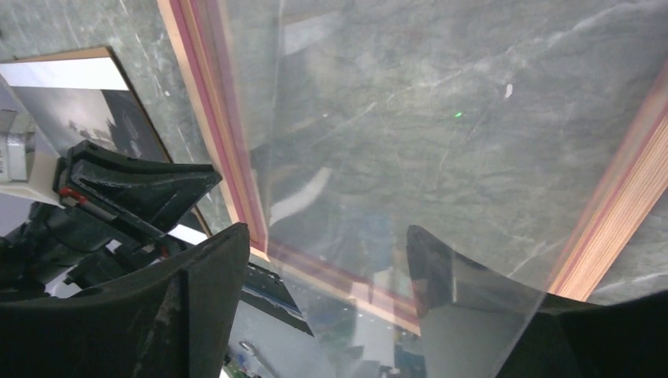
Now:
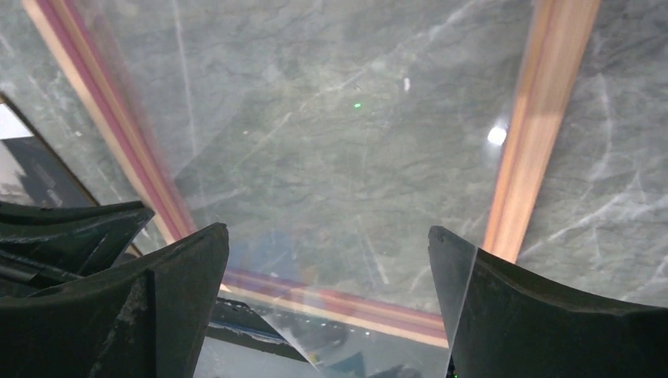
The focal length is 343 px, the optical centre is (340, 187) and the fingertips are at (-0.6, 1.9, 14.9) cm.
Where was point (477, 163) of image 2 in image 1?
[568, 186]
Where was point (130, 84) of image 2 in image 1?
[224, 53]
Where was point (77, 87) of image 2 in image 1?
[176, 49]
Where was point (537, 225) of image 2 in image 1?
[623, 263]
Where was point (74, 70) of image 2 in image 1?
[177, 33]
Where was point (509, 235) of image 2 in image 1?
[588, 267]
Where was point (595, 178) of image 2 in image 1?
out of view
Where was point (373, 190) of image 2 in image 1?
[445, 194]
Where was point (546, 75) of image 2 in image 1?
out of view
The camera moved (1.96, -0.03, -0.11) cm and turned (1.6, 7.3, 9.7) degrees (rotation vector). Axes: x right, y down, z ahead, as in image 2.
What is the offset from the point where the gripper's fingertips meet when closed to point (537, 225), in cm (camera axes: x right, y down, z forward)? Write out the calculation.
Same point in image 1: (623, 263)
Lens distortion: small
Corrected for the turn = (623, 263) rotated by (-1.6, -7.3, -9.7) degrees = (566, 225)
Disparity in x = 566 - 537 = 29 px
Pixels from centre = 566 - 340 = 226 px
Depth = (focal length × move right - pixels from centre × move ahead) / disparity = (343 × 1.96 - 226 × (-0.11)) / 29 = (672.28 - (-24.86)) / 29 = 697.14 / 29 = 24.0 cm
Right of the camera ≈ 14.0 cm
Down from the camera ≈ 2.7 cm
Offset = (right, down, depth) - fingertips = (14.0, 2.7, 24.0) - (-0.6, 1.9, 14.9) = (14.6, 0.8, 9.1) cm
If I closed now, would that point be between the fingertips? no
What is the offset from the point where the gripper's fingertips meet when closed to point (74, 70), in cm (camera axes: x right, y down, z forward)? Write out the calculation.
Same point in image 1: (177, 33)
Lens distortion: small, but the parallax is too slight for a reliable depth
Estimated depth ≈ 25.8 cm
Right of the camera ≈ -20.3 cm
Down from the camera ≈ -8.9 cm
Offset = (right, down, depth) - fingertips = (-20.3, -8.9, 25.8) - (-0.6, 1.9, 14.9) = (-19.7, -10.8, 10.9) cm
If I closed now, would that point be between the fingertips? no
